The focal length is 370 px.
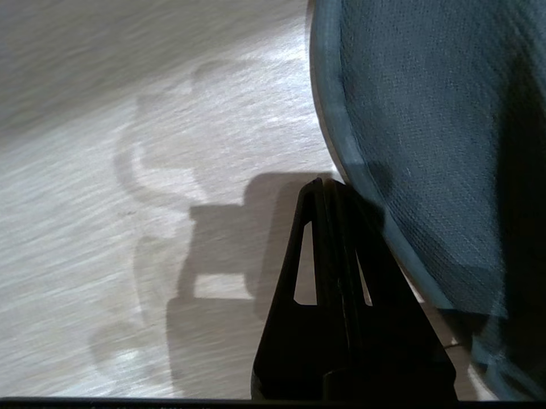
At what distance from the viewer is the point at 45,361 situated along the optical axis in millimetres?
135

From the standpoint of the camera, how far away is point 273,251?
0.119m

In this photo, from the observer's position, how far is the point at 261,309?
12.1 centimetres

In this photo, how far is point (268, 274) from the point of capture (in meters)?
0.121

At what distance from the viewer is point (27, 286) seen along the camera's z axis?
0.130 m
